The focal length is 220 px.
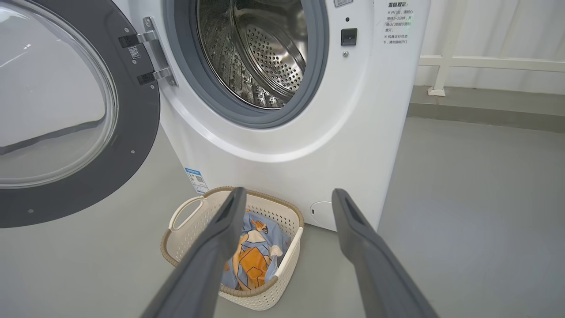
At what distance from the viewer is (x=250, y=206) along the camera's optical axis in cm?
55.2

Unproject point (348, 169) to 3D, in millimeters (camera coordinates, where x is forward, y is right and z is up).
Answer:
(403, 124, -19)

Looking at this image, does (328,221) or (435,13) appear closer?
(328,221)

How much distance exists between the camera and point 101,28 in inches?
13.74

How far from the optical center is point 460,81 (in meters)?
0.99

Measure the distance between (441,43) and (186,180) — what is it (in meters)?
1.17

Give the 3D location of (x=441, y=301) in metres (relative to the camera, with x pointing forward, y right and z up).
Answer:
(0.411, 0.312, -0.278)

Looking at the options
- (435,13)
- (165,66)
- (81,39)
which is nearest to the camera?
(81,39)

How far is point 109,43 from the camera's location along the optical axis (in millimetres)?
364

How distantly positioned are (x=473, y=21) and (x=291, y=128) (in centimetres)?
95.4

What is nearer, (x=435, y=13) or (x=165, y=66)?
(x=165, y=66)

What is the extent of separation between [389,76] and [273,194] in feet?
1.22

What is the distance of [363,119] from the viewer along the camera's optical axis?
0.33 m

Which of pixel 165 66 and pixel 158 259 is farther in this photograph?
pixel 158 259

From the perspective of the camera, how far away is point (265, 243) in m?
0.46

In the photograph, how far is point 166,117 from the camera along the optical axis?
551 millimetres

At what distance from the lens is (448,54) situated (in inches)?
33.99

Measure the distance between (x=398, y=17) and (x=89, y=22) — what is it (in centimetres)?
45.7

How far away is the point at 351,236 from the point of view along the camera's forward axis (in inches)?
2.99

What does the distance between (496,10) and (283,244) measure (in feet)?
3.70

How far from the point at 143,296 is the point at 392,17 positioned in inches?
27.81

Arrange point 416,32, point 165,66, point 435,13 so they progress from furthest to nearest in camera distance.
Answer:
point 435,13, point 165,66, point 416,32

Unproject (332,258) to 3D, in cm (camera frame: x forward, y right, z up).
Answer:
(51.0, 12.0, -23.4)
